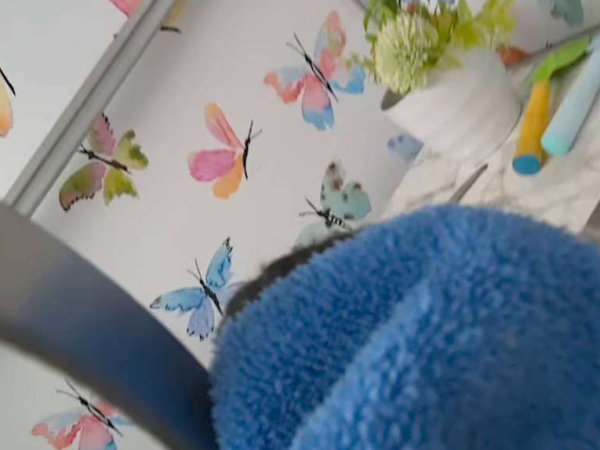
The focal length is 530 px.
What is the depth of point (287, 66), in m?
0.760
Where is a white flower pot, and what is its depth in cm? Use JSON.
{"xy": [461, 114], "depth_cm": 54.3}
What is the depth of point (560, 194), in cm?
44.0
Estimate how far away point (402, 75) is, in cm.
50.1
